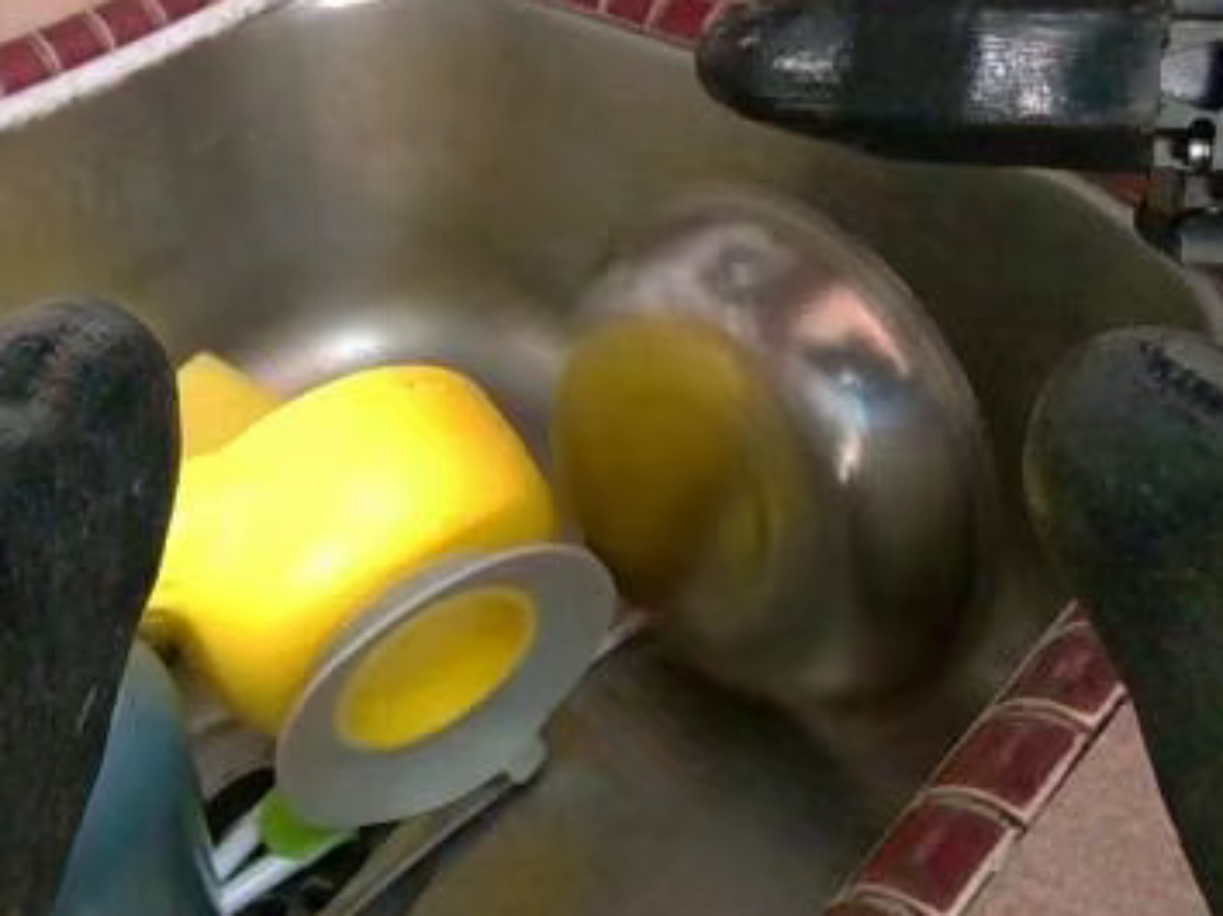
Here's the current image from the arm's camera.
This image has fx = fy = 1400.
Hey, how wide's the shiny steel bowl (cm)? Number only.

11.6

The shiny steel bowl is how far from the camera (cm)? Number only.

31.2

